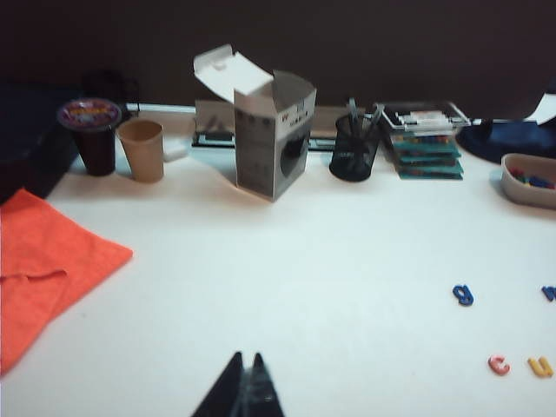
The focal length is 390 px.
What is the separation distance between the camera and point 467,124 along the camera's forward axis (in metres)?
0.797

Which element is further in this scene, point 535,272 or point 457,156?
point 457,156

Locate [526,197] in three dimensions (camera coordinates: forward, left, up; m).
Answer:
(0.728, -0.441, 0.022)

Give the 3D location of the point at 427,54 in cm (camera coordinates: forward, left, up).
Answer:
(82.6, -29.7, 32.4)

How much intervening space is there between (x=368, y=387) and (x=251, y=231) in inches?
11.39

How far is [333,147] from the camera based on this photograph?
84.9 centimetres

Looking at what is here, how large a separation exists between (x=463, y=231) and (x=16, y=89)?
33.89 inches

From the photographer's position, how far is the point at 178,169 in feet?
2.448

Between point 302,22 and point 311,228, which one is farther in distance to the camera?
point 302,22

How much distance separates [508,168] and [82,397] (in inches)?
31.49

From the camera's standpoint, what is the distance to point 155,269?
56.1cm

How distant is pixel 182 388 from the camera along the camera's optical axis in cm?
43.9

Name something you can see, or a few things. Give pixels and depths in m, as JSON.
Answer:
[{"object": "orange cloth", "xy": [43, 269], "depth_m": 0.534}]

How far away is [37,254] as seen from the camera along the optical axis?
0.555m

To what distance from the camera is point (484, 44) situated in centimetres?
81.9

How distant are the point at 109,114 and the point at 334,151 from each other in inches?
16.08

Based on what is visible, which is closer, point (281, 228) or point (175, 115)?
point (281, 228)

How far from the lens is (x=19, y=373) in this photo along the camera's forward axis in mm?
437
